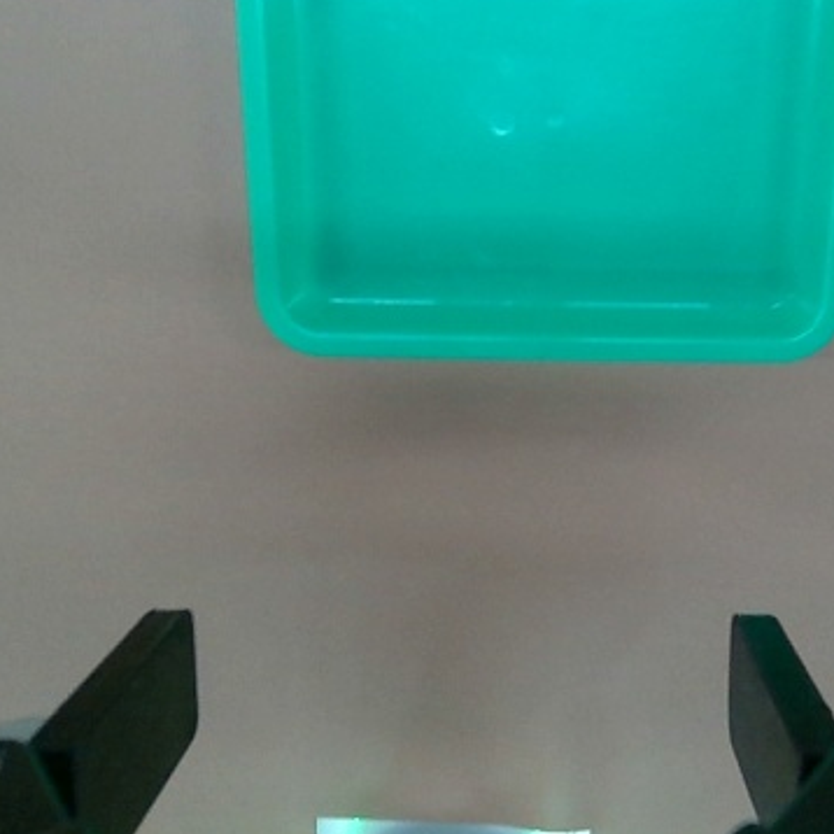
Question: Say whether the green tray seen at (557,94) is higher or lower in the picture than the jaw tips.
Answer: In the picture, the green tray seen at (557,94) appears higher than the jaw tips.

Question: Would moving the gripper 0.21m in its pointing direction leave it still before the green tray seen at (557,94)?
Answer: yes

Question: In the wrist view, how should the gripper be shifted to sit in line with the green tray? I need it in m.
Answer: The move is 0.030m right and 0.142m up.

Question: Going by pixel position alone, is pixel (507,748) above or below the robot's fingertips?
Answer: In the shot, pixel (507,748) is below the robot's fingertips.

